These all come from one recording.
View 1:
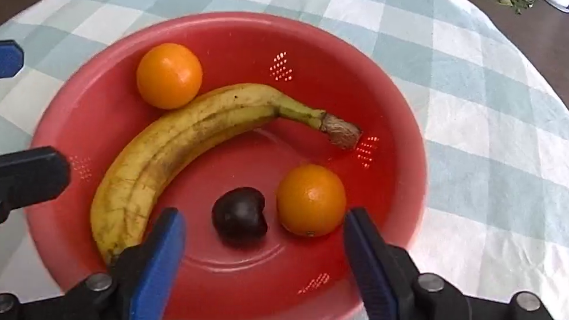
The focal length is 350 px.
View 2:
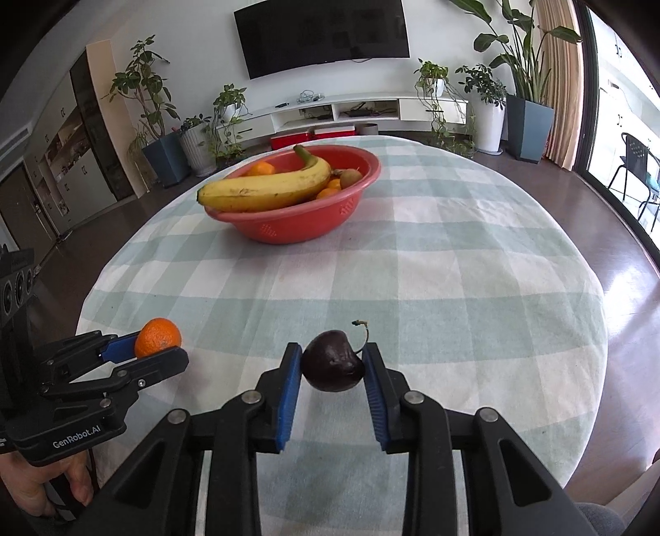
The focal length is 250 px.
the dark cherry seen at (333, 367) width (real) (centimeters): 3
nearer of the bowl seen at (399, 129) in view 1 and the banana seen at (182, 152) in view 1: bowl
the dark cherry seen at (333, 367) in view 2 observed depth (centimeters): 11
